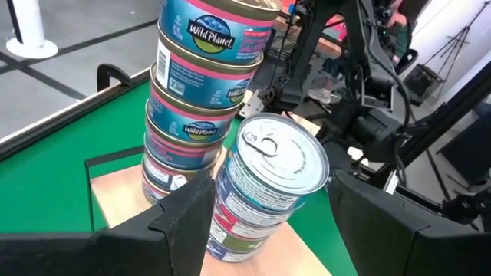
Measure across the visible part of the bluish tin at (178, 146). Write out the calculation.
Physical span: about 7.2 cm
Edge pixels: (144, 136), (215, 157)
Apparent span = sqrt((215 - 144)^2 + (157 - 136)^2) = 74 px
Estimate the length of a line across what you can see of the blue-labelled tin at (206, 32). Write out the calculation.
Physical span: about 7.4 cm
Edge pixels: (163, 32), (269, 32)
Apparent span = 269 - 163 = 106 px
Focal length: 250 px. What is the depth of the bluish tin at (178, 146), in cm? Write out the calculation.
Distance = focal length * physical span / apparent span = 250 * 7.2 / 74 = 24.3 cm
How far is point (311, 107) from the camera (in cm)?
272.7
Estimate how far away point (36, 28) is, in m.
1.785
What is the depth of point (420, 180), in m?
2.440
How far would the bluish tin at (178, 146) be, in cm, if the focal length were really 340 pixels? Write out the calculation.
Distance = focal length * physical span / apparent span = 340 * 7.2 / 74 = 33.1 cm
